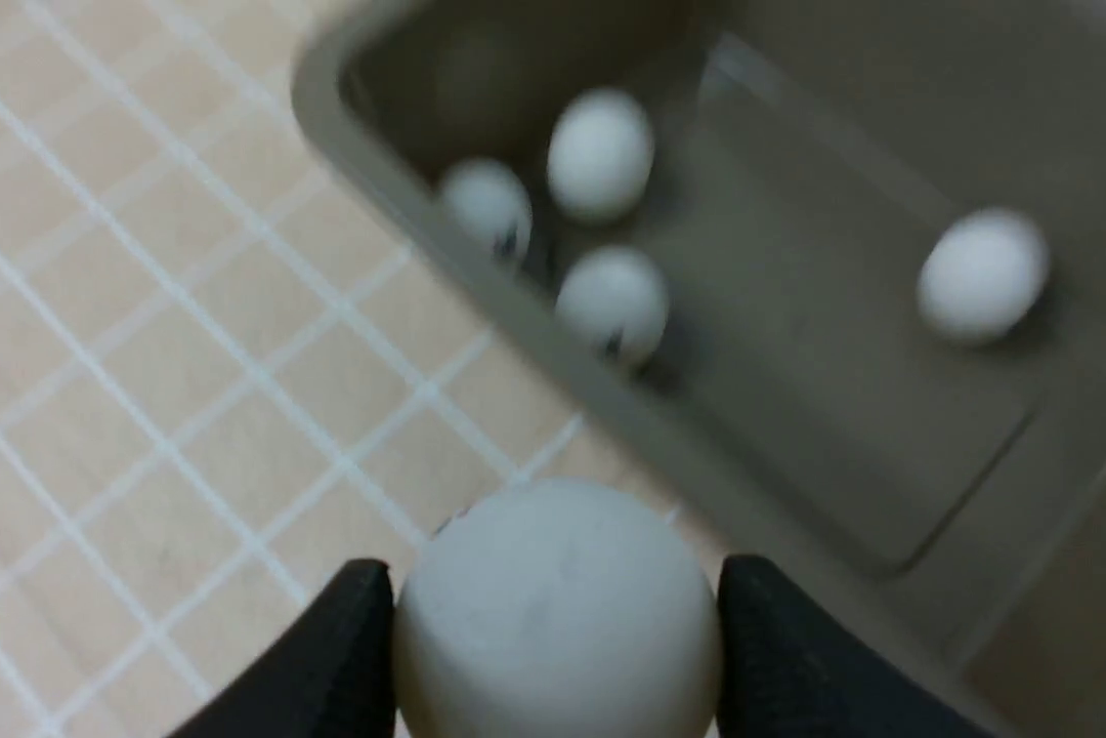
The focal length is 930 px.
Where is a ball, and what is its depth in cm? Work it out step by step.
Location: (600, 147)
Edge pixels: (550, 142), (650, 169)
Apparent size = √((650 − 550)² + (169 − 142)²) = 104 px
True size ≈ 3.9 cm
Depth = focal length × true size / apparent size = 930 × 3.9 / 104 = 34.9 cm
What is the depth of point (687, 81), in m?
0.401
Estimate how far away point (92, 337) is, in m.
0.343
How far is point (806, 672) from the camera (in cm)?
8.6
